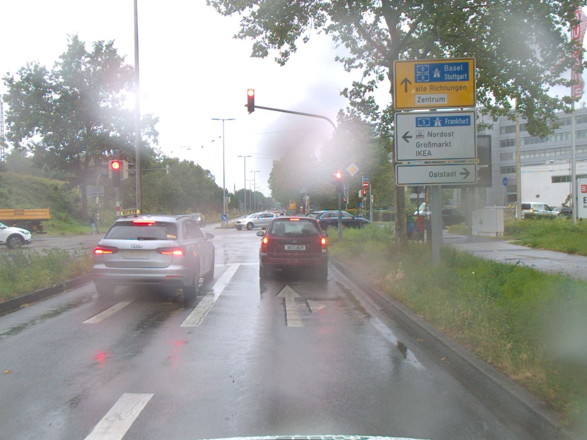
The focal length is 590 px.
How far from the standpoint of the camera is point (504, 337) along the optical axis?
607 centimetres

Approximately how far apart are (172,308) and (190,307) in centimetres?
30

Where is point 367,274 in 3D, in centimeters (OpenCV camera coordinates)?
(178, 124, 1419)

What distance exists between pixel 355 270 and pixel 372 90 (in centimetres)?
427

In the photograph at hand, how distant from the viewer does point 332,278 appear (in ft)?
47.2

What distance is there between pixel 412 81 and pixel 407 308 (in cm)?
717

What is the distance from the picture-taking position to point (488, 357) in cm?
588

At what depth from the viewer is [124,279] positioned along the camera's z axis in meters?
10.3

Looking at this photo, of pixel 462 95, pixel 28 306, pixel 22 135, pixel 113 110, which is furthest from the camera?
pixel 113 110

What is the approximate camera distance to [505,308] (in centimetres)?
751

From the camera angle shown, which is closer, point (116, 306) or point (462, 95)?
point (116, 306)

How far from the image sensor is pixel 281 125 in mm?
14595

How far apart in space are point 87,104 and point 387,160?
58198mm

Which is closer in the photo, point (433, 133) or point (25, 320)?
point (25, 320)

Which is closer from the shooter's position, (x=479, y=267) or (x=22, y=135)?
(x=479, y=267)

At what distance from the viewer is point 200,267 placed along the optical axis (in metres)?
11.3

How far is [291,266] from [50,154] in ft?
209

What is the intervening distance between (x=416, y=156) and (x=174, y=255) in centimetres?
682

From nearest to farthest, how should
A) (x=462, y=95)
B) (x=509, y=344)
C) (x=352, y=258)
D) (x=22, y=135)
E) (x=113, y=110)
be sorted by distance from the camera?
(x=509, y=344)
(x=462, y=95)
(x=352, y=258)
(x=22, y=135)
(x=113, y=110)

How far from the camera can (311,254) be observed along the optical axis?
45.3 feet

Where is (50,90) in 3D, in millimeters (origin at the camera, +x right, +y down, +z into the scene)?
(-27685, -14106, 67387)

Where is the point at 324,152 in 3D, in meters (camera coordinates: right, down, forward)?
(0.76, -1.59, 14.57)

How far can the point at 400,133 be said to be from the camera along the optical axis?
1442 centimetres
